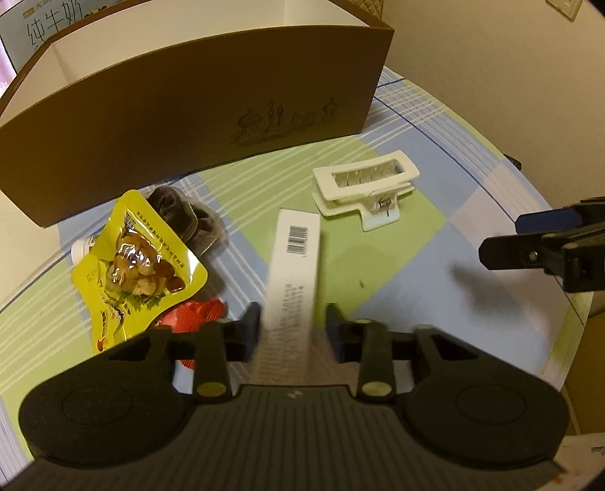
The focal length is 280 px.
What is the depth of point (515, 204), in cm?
23.7
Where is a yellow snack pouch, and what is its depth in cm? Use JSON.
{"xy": [132, 264], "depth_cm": 14.9}
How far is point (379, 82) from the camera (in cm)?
31.3
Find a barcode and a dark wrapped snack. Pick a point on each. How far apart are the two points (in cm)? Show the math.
Barcode: at (297, 240), depth ≈ 15.8 cm
Dark wrapped snack: at (185, 215), depth ≈ 17.4 cm
Gap in the image plane ≈ 7.5 cm
Depth gap = 17.4 - 15.8 = 1.6 cm
Total distance = √(gap in the image plane² + depth gap²) = √(7.5² + 1.6²) = 7.7 cm
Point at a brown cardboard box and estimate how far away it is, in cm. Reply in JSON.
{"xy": [197, 87], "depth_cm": 15.7}
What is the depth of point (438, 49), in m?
0.607
